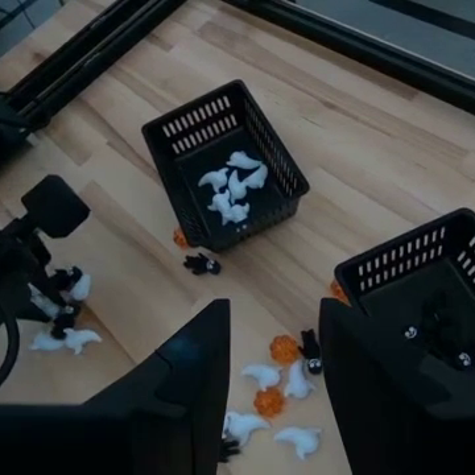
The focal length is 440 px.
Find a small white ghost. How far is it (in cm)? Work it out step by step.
Pixel: (304, 437)
Edge pixels: (287, 427), (316, 448)
Apparent size = sqrt((316 - 287)^2 + (448 - 427)^2) = 36 px
Physical size ≈ 2.5 cm
Distance = focal length * physical size / apparent size = 440 * 2.5 / 36 = 30.6 cm
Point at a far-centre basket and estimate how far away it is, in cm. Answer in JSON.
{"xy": [219, 126], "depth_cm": 46.3}
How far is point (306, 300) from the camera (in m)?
0.37
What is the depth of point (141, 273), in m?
0.42
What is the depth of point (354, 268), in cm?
32.7
